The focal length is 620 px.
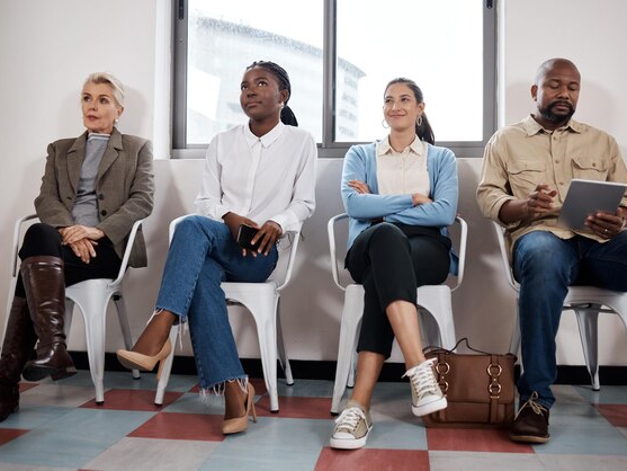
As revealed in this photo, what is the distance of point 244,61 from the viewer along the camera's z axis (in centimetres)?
306

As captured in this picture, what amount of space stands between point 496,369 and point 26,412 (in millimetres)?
1568

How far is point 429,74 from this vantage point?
9.56 feet

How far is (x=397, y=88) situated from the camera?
8.04ft

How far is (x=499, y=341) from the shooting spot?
268 centimetres

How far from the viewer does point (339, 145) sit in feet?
9.76

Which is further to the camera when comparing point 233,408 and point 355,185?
point 355,185

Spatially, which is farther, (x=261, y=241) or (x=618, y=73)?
(x=618, y=73)

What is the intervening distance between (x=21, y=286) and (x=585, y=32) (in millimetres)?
2471

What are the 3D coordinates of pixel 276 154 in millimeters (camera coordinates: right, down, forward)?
(-148, -321, 2469)

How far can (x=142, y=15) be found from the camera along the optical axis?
295 centimetres

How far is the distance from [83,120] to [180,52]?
65 cm

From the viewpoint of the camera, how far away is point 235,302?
222 centimetres

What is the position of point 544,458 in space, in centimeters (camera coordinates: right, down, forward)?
(62, 60, 166)

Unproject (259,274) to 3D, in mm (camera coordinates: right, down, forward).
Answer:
(-197, 142, 2260)

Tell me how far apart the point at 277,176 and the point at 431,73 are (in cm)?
100

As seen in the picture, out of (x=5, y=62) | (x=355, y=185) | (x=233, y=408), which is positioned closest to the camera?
(x=233, y=408)

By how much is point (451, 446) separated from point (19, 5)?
2840 mm

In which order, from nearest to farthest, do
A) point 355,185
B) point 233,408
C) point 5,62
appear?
point 233,408 < point 355,185 < point 5,62

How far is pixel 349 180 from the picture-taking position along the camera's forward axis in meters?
2.42

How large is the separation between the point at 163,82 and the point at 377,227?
5.21 ft

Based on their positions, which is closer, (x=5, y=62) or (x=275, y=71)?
(x=275, y=71)

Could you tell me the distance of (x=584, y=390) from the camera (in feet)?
8.22
